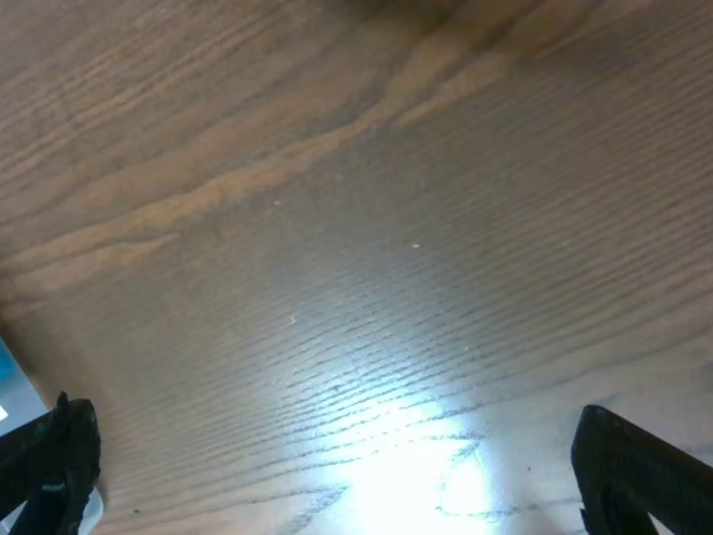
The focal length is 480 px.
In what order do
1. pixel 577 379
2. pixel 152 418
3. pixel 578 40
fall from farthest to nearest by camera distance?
pixel 152 418
pixel 577 379
pixel 578 40

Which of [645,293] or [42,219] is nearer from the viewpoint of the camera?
[645,293]

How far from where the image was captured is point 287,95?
0.258 m

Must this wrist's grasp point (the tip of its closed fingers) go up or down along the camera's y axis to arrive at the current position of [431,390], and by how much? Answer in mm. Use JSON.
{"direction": "down", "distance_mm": 36}

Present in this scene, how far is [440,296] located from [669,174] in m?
0.128

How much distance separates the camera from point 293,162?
0.265m

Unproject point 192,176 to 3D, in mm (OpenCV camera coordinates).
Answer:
(-94, -53, 272)

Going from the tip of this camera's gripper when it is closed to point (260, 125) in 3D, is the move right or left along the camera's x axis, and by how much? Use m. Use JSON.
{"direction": "left", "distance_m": 0.048}

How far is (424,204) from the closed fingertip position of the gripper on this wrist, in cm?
18.4

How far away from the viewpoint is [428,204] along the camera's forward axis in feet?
0.856

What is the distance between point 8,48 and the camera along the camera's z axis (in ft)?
0.888

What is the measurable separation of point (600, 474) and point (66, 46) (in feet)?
1.054

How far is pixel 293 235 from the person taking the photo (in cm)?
27.2

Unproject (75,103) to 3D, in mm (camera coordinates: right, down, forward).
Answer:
(-165, -96, 272)

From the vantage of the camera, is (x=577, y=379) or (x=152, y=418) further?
(x=152, y=418)

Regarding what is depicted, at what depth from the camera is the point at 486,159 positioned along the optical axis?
254 millimetres

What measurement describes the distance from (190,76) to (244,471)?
240 millimetres

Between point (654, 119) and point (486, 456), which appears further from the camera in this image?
point (486, 456)

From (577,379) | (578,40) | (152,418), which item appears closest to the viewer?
(578,40)

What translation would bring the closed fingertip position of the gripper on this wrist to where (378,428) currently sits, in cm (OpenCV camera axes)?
(1.7, 6.1, 19.2)

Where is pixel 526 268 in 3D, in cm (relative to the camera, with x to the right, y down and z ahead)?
(9.0, 0.0, 26.1)

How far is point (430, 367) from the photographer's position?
27.7 cm

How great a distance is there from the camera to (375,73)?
0.252m

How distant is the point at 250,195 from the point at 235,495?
192 millimetres

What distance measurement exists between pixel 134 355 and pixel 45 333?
0.063 metres

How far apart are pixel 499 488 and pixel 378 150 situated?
0.207 meters

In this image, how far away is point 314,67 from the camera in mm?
254
